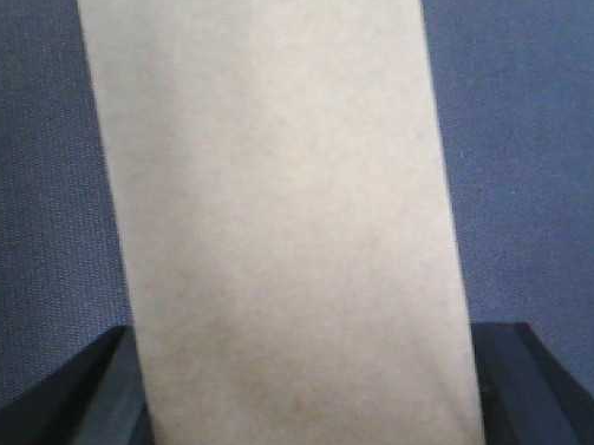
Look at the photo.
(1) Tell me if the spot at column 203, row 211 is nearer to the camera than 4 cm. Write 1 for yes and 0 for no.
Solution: 0
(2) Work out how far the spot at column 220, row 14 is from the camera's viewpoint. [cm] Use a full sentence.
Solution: The spot at column 220, row 14 lies at roughly 8.6 cm from the camera.
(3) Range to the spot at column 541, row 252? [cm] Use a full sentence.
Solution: Measured from the camera, the spot at column 541, row 252 is 36.7 cm away.
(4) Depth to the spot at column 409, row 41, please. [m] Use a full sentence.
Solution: The spot at column 409, row 41 lies at roughly 0.089 m from the camera.
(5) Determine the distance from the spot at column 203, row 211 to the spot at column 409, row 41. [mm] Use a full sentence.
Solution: The 3D distance between the spot at column 203, row 211 and the spot at column 409, row 41 comes to 41 mm.
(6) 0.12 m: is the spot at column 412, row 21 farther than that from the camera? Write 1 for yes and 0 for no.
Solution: 0
